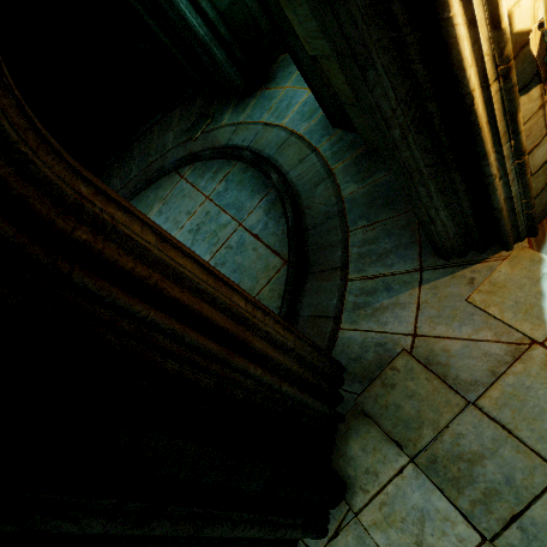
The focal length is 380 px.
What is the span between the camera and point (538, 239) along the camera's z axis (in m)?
4.22

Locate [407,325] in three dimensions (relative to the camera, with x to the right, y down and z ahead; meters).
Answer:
(1.51, 0.61, 4.50)

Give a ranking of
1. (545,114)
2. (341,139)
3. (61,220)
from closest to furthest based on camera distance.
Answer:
1. (61,220)
2. (545,114)
3. (341,139)

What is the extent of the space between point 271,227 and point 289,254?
2.97 feet

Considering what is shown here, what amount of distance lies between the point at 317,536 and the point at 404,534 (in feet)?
2.70

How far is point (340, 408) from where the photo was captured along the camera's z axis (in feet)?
14.5

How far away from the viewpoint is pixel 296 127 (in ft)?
25.3

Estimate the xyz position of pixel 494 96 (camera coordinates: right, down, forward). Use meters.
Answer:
(1.56, -1.25, 2.96)

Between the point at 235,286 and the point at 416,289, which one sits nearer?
the point at 235,286

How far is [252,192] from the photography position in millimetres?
7614

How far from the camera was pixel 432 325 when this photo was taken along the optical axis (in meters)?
4.35

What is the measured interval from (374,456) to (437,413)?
77 centimetres

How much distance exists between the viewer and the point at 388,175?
5.79 meters

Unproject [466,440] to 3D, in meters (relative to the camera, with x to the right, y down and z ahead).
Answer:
(1.77, 1.56, 3.63)

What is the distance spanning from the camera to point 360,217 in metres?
5.68

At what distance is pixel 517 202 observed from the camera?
3.84 m

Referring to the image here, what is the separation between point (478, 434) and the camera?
3602 millimetres

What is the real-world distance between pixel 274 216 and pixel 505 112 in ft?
13.7

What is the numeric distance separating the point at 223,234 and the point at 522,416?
548cm

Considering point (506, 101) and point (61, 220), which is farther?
point (506, 101)

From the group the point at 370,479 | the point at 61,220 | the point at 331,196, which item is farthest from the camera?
the point at 331,196

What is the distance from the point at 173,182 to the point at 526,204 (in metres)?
7.91
